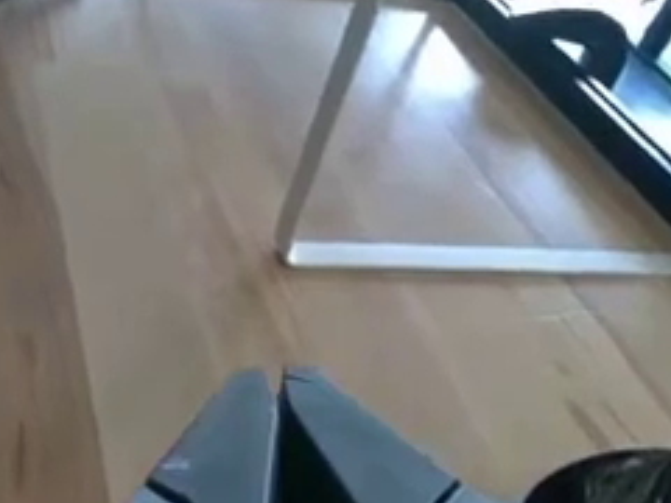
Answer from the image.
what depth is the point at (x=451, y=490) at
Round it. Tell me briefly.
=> Depth: 8 centimetres.
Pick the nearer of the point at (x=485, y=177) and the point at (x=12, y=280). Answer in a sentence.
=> The point at (x=12, y=280) is closer to the camera.
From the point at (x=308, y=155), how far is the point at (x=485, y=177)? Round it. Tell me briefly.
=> About 16 centimetres apart.
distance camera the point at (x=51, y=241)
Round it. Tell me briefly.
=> 33 centimetres or so.
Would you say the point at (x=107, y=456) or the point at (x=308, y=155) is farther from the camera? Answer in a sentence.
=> The point at (x=308, y=155) is the more distant one.
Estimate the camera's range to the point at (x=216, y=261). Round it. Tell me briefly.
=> Roughly 36 centimetres from the viewpoint.
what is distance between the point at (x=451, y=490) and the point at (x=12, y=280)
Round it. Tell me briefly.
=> Estimated: 26 centimetres.
